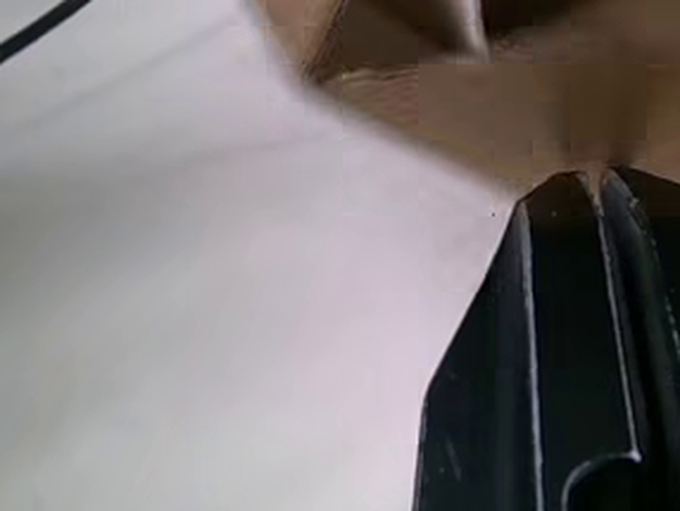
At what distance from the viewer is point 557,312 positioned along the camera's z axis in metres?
0.069

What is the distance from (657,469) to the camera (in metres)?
0.061

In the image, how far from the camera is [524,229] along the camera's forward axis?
0.254 ft

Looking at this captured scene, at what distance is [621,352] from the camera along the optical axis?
0.066 meters

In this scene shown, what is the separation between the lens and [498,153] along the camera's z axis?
9.9 centimetres
